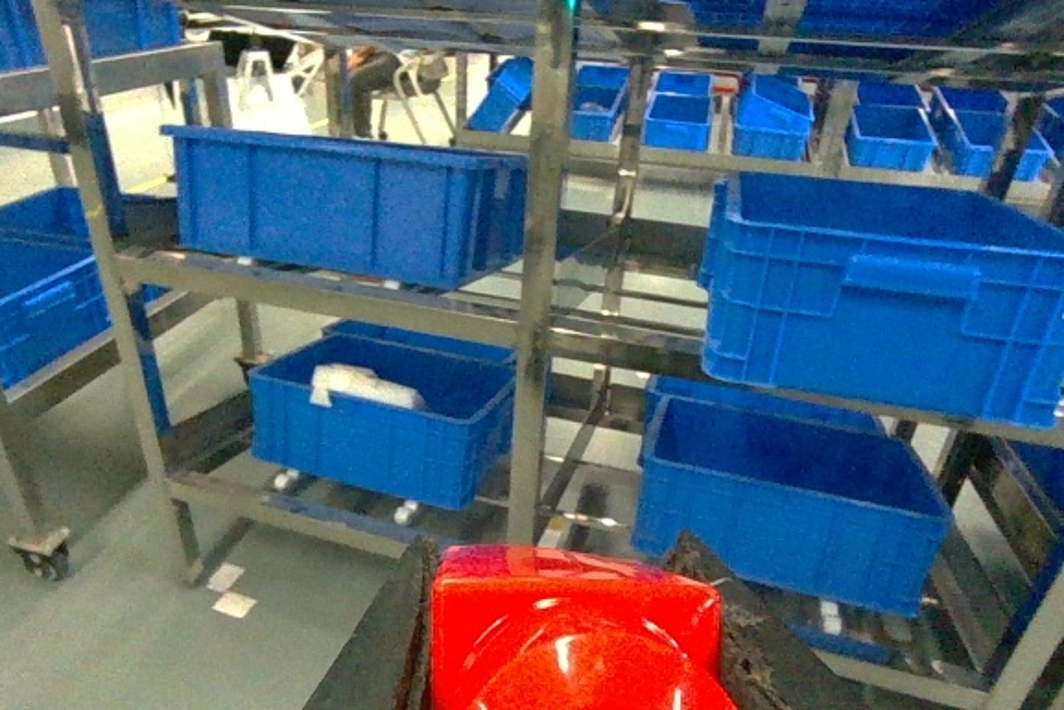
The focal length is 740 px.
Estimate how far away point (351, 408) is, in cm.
123.6
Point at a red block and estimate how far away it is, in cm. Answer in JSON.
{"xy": [581, 701], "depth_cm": 6.6}
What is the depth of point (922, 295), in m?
0.67
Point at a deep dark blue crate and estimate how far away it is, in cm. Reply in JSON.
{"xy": [423, 216], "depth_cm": 97.3}
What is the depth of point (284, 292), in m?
1.01
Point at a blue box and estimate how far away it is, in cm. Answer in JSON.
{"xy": [430, 456], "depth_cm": 122.5}
